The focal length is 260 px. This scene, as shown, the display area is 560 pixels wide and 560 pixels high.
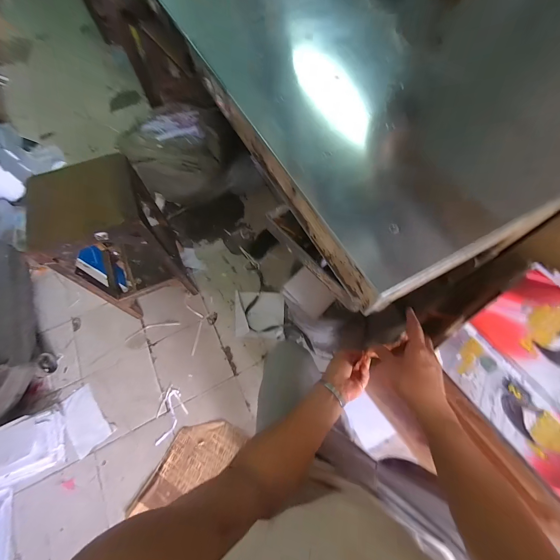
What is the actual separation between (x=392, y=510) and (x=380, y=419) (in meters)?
0.554

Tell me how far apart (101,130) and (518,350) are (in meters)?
2.246

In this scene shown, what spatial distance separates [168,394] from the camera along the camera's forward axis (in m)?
1.034

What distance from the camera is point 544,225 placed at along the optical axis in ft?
1.774

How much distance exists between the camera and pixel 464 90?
1.916 ft

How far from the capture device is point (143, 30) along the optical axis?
1.086 metres

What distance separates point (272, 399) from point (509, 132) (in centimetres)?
77.1

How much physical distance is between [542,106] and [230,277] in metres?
1.112

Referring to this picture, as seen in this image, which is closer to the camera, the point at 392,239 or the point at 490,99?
the point at 490,99

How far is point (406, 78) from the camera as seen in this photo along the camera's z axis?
1.894 feet

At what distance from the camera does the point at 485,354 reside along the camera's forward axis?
0.488 metres

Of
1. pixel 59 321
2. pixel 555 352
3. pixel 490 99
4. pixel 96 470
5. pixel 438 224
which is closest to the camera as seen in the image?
pixel 555 352

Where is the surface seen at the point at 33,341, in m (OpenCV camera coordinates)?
(-1.065, 0.264, 1.103)

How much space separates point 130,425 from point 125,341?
0.337 metres

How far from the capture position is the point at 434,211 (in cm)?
71.9

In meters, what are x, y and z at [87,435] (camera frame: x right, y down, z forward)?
(-0.721, 0.580, 0.956)

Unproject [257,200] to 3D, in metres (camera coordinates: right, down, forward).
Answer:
(-0.117, -0.416, 1.340)

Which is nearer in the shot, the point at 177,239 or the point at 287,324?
the point at 287,324

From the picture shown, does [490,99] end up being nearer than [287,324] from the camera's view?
Yes

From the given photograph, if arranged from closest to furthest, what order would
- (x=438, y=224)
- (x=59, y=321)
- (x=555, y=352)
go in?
(x=555, y=352) < (x=438, y=224) < (x=59, y=321)

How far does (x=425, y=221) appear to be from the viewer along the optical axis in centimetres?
74.5

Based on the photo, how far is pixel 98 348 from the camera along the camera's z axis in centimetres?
111.4

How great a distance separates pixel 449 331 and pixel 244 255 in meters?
0.921
